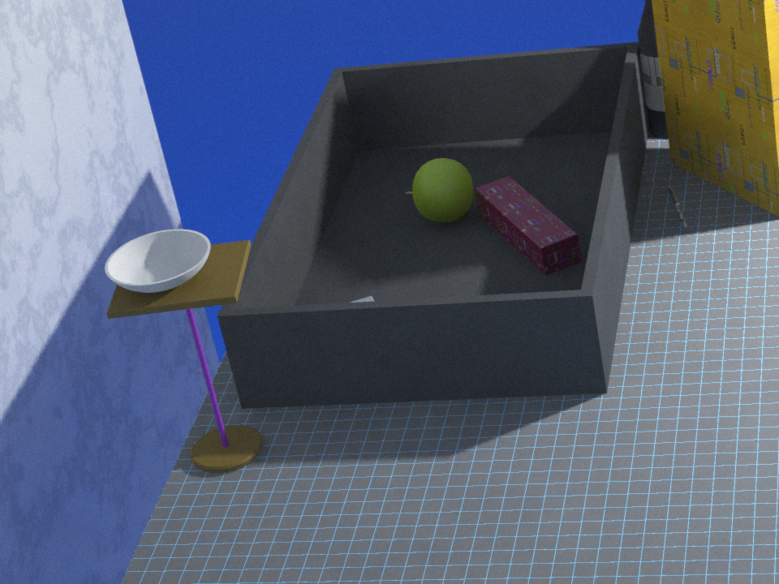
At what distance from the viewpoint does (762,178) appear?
227.0 centimetres

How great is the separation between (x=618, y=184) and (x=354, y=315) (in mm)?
371

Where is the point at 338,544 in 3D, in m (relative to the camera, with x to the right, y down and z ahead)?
(-0.049, 0.245, 1.895)

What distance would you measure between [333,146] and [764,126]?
1.859ft

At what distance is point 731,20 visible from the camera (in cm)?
219.6

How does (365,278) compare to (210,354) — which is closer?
(365,278)

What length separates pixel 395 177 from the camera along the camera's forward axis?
252.7 centimetres

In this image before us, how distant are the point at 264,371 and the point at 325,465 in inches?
5.73

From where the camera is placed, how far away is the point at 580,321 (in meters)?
1.990

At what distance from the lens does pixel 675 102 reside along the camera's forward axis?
2.367 meters

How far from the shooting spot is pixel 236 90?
16.262 feet

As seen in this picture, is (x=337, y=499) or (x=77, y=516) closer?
(x=337, y=499)

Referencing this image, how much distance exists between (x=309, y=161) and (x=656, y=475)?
69.4 cm

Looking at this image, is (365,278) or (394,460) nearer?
(394,460)

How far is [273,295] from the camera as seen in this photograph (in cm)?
222.2

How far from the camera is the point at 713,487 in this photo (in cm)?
186.5

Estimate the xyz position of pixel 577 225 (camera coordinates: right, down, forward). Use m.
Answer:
(0.224, -0.079, 2.334)
